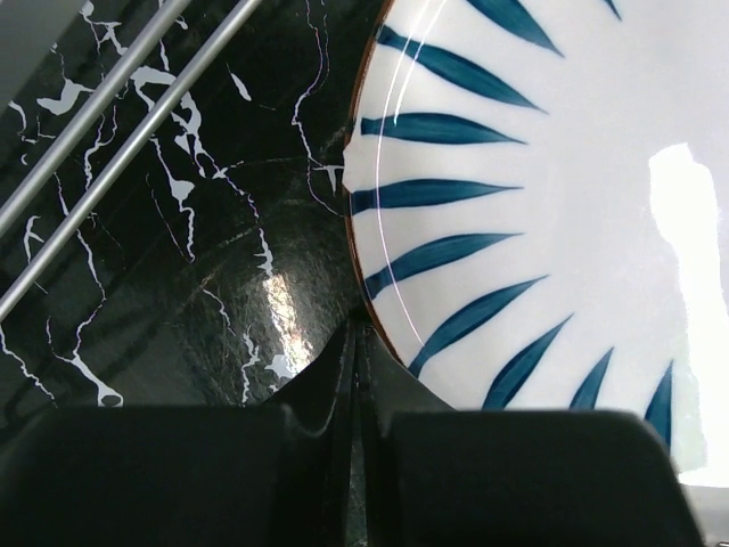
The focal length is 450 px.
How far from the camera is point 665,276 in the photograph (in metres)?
0.138

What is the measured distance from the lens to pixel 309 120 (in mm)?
145

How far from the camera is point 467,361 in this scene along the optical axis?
14.3 cm

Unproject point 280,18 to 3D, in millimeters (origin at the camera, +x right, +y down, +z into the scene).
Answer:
(-27, -83, 142)

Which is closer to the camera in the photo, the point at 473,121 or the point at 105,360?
the point at 473,121

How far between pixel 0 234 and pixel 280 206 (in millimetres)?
102

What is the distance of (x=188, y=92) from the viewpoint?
0.146m

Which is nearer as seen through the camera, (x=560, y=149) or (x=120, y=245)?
(x=560, y=149)

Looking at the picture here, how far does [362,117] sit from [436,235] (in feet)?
0.138

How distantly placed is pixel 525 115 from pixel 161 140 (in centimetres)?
11.8

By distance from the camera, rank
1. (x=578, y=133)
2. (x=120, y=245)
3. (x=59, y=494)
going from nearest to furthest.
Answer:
(x=59, y=494) < (x=578, y=133) < (x=120, y=245)

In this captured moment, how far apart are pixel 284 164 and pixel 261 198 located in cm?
1.4

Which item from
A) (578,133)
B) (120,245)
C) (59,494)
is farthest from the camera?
(120,245)

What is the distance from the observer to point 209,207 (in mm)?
151

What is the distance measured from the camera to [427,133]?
0.441 feet

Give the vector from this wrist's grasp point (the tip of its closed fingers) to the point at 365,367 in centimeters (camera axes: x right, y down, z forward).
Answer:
(0.2, 0.1, -4.8)

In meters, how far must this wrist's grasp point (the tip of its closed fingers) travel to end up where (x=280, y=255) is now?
0.038

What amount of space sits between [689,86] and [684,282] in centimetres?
5.9

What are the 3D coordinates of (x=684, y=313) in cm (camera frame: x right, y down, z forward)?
(10.1, 1.2, 13.9)

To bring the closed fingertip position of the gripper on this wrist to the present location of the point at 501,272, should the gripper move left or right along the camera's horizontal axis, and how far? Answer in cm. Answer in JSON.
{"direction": "right", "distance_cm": 4.5}

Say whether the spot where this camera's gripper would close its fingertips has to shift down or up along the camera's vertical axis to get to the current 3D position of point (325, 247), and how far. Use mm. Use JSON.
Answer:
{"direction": "up", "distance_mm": 29}

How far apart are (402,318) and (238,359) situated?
0.201 ft

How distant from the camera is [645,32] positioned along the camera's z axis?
0.419ft

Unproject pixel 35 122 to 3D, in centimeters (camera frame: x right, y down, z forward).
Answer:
(-11.3, -5.3, 15.0)

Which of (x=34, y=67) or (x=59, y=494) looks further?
(x=34, y=67)

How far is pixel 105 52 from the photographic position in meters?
0.146

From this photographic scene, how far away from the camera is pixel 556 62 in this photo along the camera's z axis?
130mm
